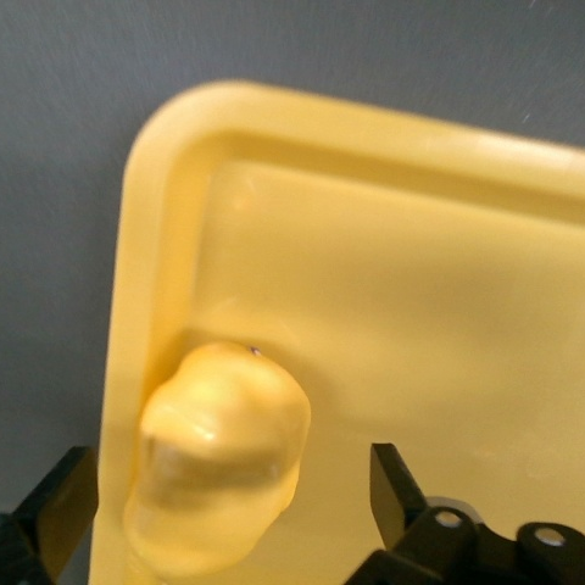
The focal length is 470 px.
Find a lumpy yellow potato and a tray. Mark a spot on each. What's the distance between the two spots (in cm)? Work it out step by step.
Lumpy yellow potato: pixel (219, 457), depth ≈ 15.9 cm
Tray: pixel (456, 305), depth ≈ 19.5 cm
Difference across the image ≈ 10.7 cm
Depth difference = 19.5 - 15.9 = 3.6 cm
Distance = sqrt(difference across the image^2 + depth difference^2) = sqrt(10.7^2 + 3.6^2) = 11.3 cm
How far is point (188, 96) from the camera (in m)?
0.153
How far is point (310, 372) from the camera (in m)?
0.203
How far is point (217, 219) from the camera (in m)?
0.185
